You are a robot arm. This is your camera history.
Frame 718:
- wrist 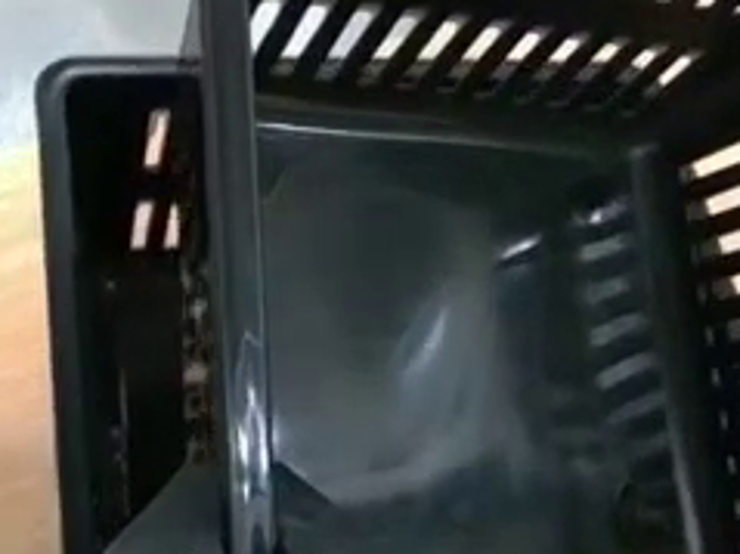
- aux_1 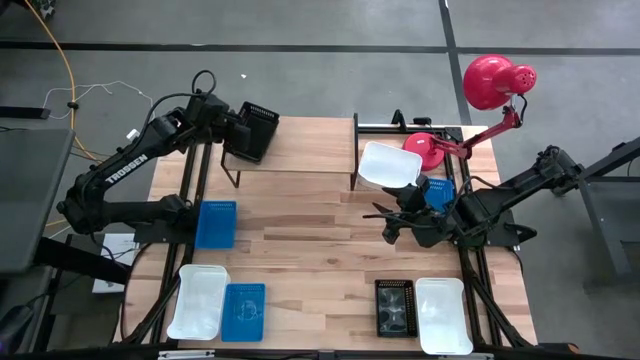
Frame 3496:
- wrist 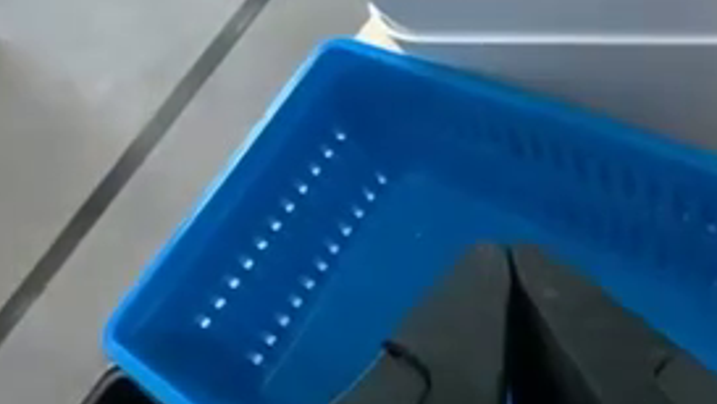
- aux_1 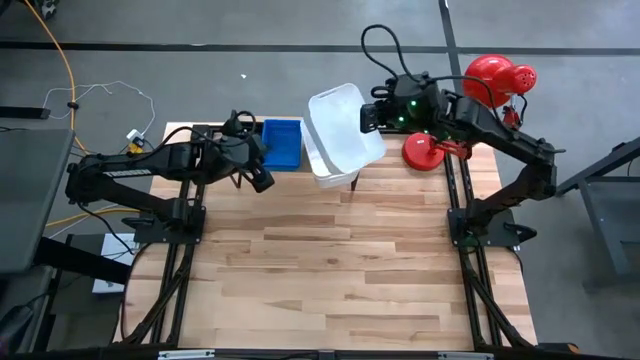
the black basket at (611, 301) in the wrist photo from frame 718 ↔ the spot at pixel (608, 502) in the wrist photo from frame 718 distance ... 4.0 cm.
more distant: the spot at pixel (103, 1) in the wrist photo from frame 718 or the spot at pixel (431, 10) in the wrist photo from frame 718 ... The spot at pixel (103, 1) in the wrist photo from frame 718.
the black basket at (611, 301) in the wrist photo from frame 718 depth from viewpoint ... 21.0 cm.
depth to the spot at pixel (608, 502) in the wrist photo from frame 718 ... 19.6 cm.
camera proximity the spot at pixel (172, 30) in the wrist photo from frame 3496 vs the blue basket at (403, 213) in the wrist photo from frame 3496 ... The blue basket at (403, 213) in the wrist photo from frame 3496.
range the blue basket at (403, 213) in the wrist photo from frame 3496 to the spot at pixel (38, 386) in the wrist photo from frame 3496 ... 164.1 cm.
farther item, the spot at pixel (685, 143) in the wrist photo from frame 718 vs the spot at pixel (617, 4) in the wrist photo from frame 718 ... The spot at pixel (685, 143) in the wrist photo from frame 718.
